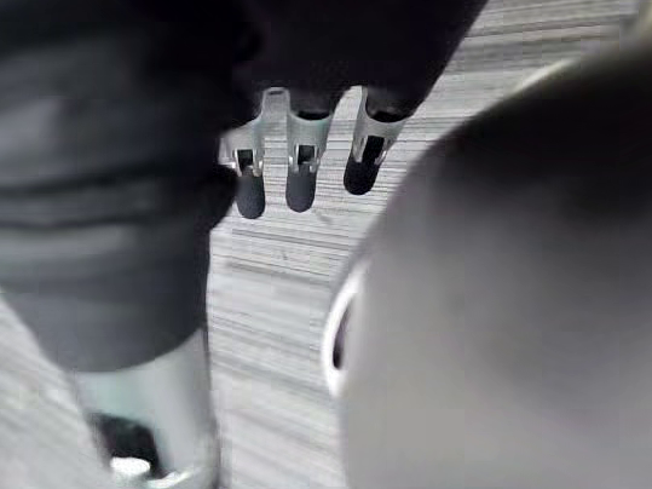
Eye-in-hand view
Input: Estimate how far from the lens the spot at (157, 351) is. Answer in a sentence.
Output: Looking through the camera, the spot at (157, 351) is about 0.062 metres away.
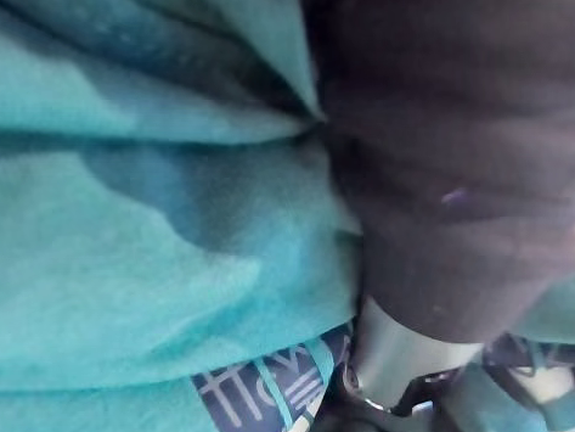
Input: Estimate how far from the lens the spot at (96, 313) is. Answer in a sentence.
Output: Looking through the camera, the spot at (96, 313) is about 0.068 metres away.
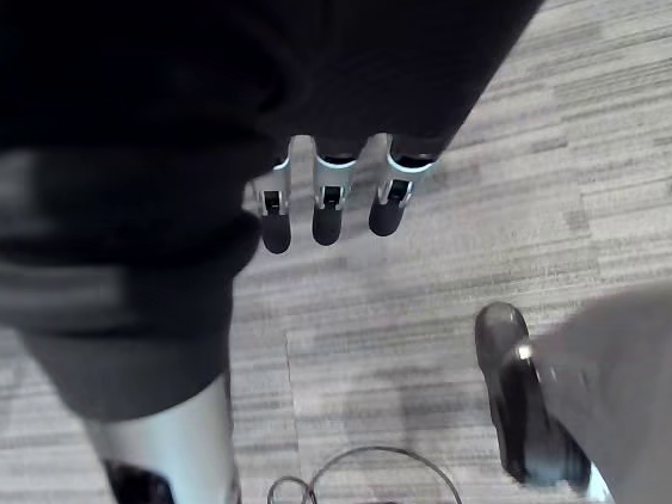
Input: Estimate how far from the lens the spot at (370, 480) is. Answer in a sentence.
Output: Looking through the camera, the spot at (370, 480) is about 0.566 metres away.
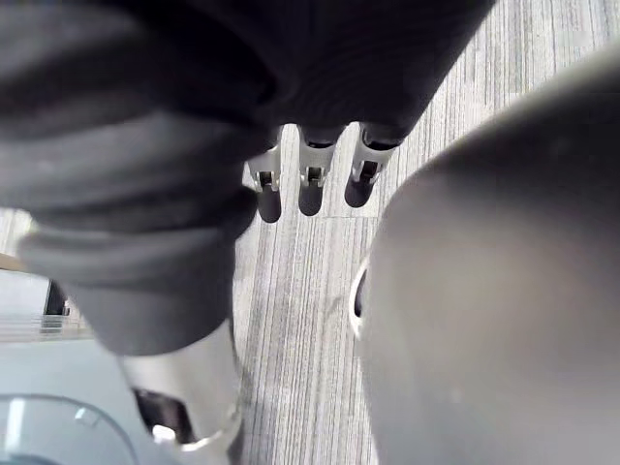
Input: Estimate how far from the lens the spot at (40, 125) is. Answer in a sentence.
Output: Looking through the camera, the spot at (40, 125) is about 0.040 metres away.
